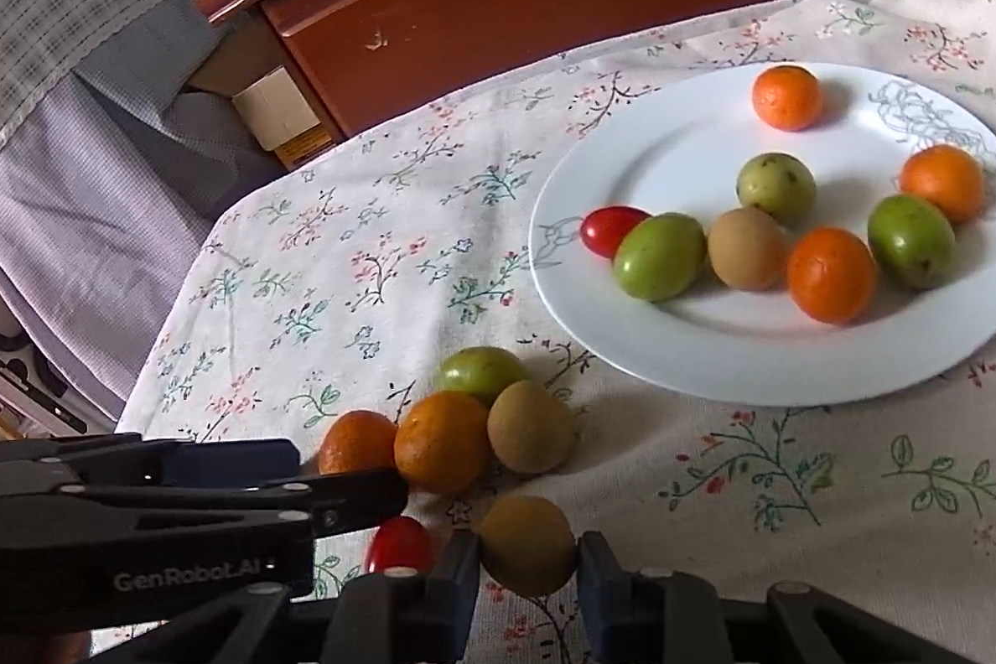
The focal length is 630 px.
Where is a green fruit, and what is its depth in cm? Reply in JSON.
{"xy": [660, 256], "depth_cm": 20.3}
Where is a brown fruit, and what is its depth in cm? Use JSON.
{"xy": [525, 536], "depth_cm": 14.1}
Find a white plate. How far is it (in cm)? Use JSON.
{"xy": [674, 150], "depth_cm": 26.9}
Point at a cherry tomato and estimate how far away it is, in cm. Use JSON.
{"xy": [604, 226], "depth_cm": 22.5}
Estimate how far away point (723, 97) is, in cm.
27.2
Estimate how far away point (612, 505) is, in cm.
18.6
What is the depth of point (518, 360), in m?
0.22
